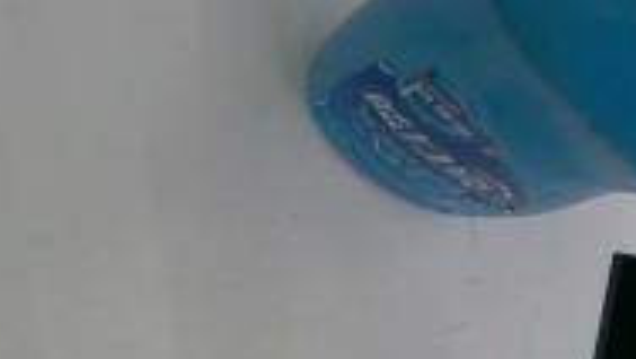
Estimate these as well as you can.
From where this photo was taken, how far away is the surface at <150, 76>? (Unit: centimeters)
28.0 cm.

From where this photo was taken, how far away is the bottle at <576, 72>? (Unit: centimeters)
14.9 cm.

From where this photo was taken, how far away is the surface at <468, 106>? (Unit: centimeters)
19.0 cm.

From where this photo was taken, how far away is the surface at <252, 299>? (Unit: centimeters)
28.5 cm.

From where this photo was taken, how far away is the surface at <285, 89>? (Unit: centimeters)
29.2 cm.

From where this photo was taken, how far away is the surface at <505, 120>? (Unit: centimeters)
18.0 cm.

